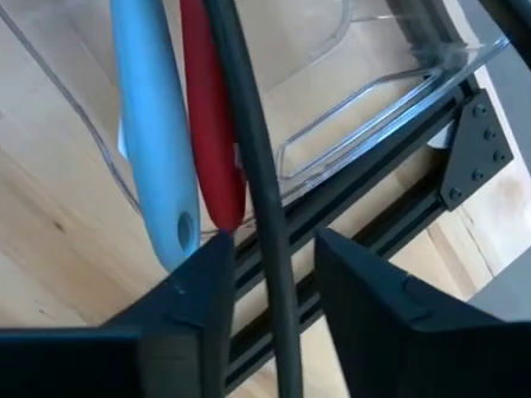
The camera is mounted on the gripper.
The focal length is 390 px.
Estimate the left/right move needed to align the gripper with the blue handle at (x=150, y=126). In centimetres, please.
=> Looks like 3.8 centimetres to the left.
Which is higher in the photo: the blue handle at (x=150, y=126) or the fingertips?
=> The blue handle at (x=150, y=126) is higher in the photo.
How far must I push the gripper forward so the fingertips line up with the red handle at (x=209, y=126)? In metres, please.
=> About 0.019 metres.
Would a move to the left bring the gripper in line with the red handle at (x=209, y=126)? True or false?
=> True
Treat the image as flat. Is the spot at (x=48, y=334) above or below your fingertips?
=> The spot at (x=48, y=334) appears below the fingertips in the image.
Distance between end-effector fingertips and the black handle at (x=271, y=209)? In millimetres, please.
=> 18 millimetres, roughly.
